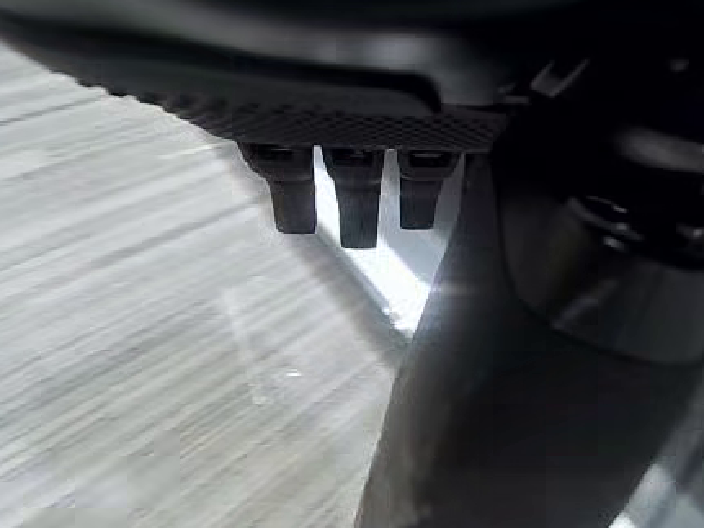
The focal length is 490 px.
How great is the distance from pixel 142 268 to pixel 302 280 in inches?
7.63

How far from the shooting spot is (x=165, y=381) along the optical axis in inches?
23.08

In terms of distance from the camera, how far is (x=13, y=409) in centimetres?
55.9

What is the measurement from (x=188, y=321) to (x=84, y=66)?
1.943 ft

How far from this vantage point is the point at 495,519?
0.083m

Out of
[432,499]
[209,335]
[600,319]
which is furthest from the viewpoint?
[209,335]

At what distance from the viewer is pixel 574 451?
0.072 metres

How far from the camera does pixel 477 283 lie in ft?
0.233

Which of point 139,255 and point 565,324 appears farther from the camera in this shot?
point 139,255

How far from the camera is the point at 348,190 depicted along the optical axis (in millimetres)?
137

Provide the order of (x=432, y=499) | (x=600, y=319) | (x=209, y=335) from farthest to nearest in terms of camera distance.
(x=209, y=335) > (x=432, y=499) > (x=600, y=319)

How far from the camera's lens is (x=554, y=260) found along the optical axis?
6.1cm

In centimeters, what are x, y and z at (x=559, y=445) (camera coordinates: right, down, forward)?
(3.1, 2.7, 7.3)

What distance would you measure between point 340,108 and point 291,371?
55.6 centimetres

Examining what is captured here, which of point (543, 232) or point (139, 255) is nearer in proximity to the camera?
point (543, 232)

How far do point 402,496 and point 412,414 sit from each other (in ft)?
0.055

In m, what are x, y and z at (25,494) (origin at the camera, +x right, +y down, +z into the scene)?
(-0.307, 0.217, 0.523)

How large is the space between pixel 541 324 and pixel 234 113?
0.170 ft

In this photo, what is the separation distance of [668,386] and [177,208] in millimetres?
695

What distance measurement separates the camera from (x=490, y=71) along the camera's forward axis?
58 mm

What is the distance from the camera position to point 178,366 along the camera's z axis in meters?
0.596

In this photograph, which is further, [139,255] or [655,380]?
[139,255]

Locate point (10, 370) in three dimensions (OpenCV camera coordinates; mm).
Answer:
(-357, 111, 578)
